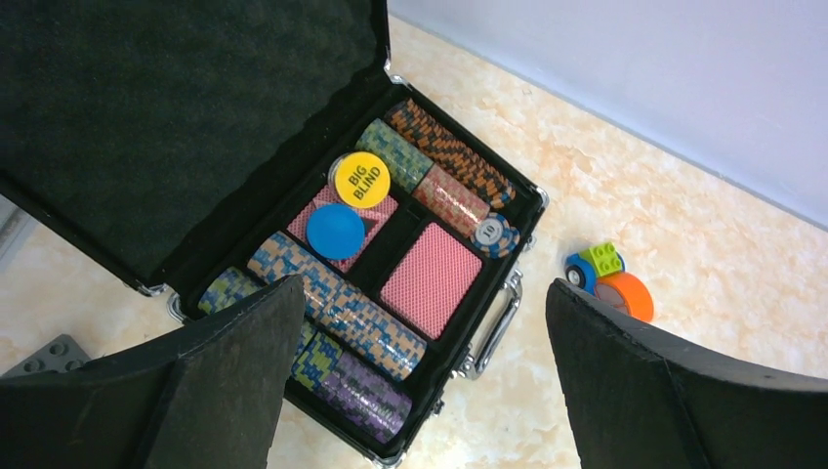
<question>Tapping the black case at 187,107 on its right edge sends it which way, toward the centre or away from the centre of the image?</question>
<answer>away from the centre</answer>
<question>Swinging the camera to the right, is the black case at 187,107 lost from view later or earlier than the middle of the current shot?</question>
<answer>earlier</answer>
